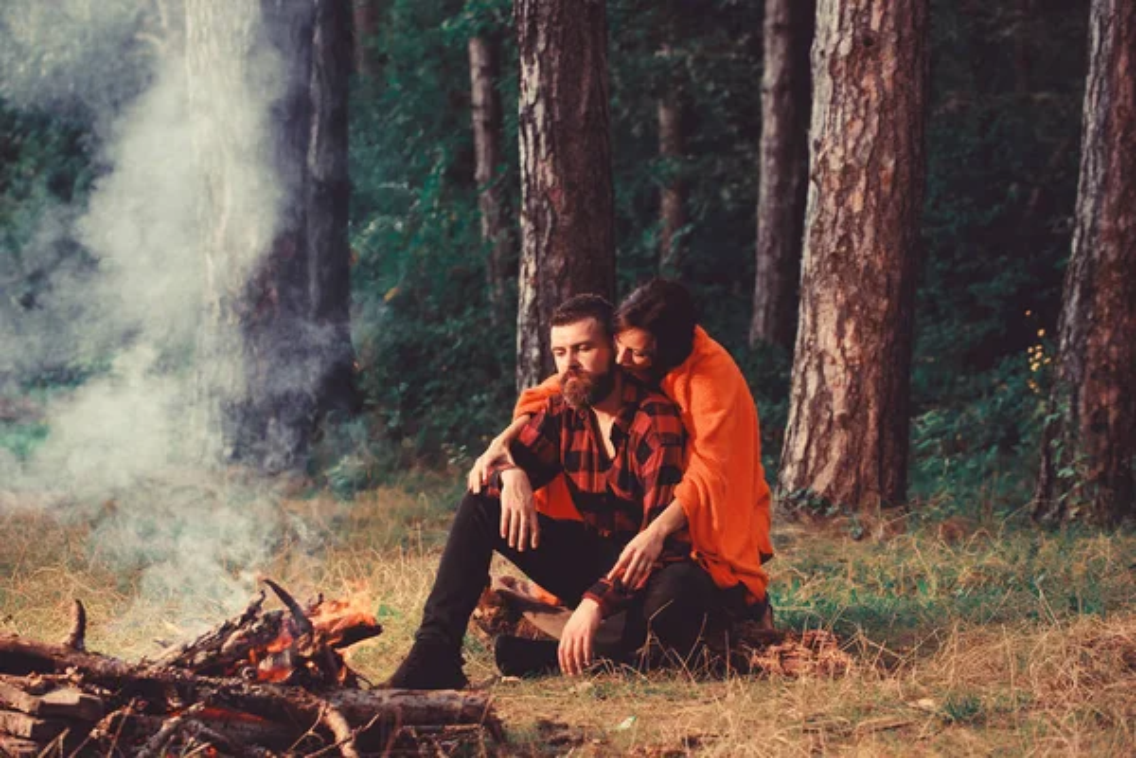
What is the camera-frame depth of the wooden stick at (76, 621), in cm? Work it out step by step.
Edge pixels: (80, 599), (70, 649)
Physical size across the line of sight ~ 15.0 cm
Apparent size = sqrt((80 - 70)**2 + (649 - 599)**2) = 51 px
Focal length ~ 1380 px
Distance from the camera = focal length * physical size / apparent size = 1380 * 15.0 / 51 = 405.9 cm
